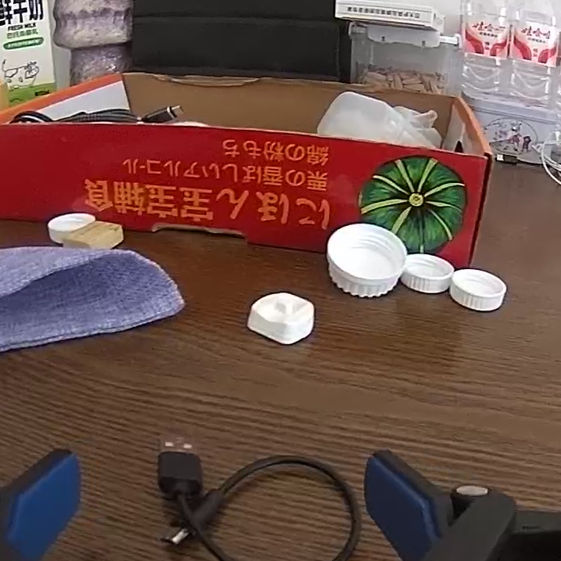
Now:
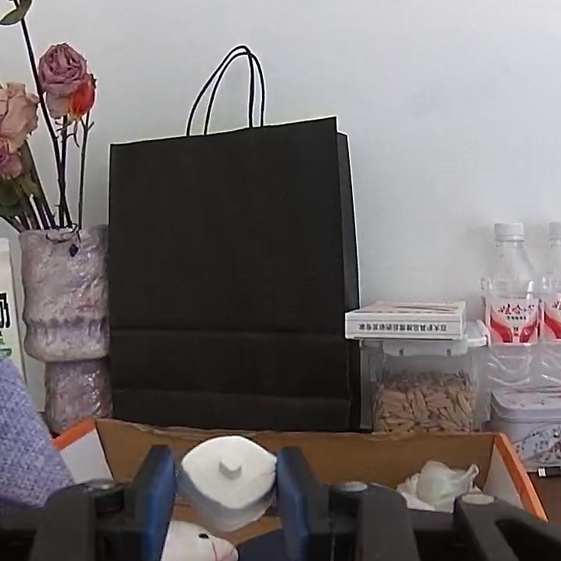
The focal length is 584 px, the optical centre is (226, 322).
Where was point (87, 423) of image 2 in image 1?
[112, 76]
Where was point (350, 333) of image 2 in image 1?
[339, 14]
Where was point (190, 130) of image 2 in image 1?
out of view
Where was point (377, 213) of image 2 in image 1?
out of view
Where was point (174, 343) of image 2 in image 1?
[188, 27]
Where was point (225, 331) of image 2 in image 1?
[234, 17]
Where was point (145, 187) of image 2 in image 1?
out of view
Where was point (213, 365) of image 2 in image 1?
[222, 45]
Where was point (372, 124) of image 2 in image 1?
out of view
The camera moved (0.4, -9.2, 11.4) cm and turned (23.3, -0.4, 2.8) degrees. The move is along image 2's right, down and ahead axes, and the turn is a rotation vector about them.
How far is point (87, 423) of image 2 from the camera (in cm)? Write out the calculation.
Same point in image 1: (112, 76)
Lens distortion: too large to triangulate
Depth ≈ 46.9 cm
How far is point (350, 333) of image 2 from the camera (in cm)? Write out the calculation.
Same point in image 1: (339, 14)
Lens distortion: too large to triangulate
Depth ≈ 47.2 cm
